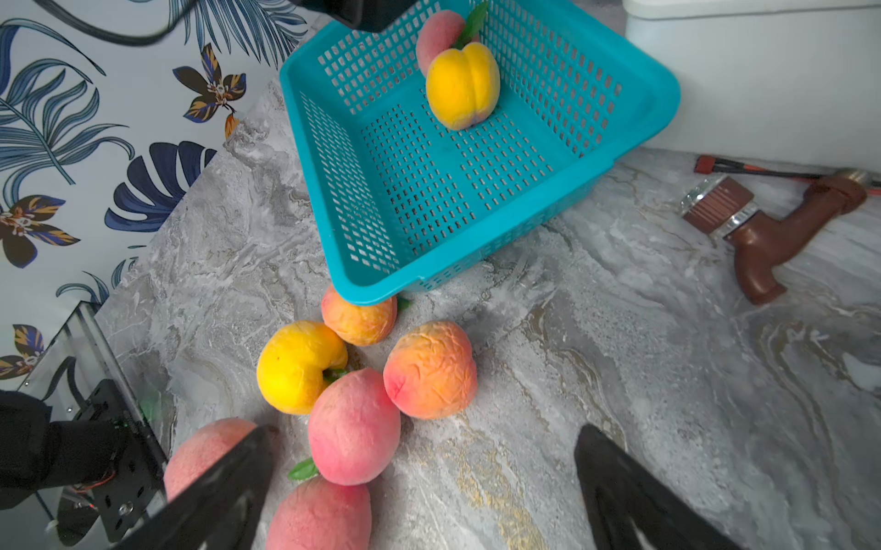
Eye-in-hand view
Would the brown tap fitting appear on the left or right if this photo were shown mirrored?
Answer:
left
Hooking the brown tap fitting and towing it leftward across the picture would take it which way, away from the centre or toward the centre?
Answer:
toward the centre
